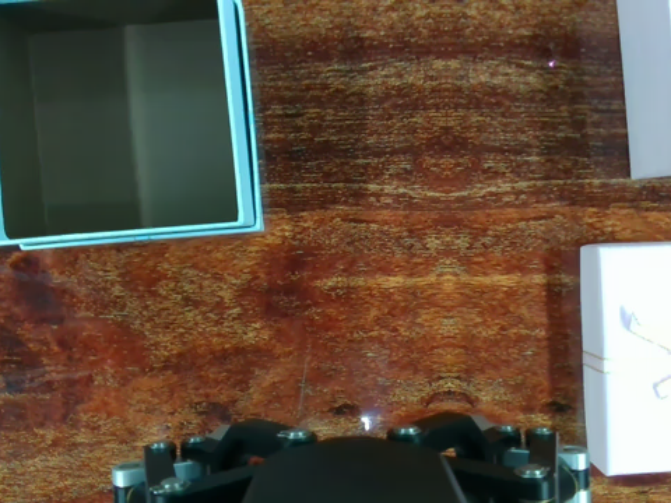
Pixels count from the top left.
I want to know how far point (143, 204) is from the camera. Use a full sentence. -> From the viewpoint of this photo, point (143, 204) is 44.4 cm away.
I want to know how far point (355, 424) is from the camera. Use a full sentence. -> From the viewpoint of this photo, point (355, 424) is 44.7 cm away.
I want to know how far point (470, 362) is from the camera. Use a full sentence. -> From the viewpoint of this photo, point (470, 362) is 44.6 cm away.
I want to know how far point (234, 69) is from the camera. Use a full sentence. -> From the viewpoint of this photo, point (234, 69) is 38.8 cm away.
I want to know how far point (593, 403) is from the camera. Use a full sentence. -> From the viewpoint of this photo, point (593, 403) is 42.6 cm away.
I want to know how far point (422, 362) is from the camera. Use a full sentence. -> From the viewpoint of this photo, point (422, 362) is 44.7 cm away.
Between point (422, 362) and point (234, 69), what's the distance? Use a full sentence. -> Between point (422, 362) and point (234, 69), the distance is 23.4 cm.
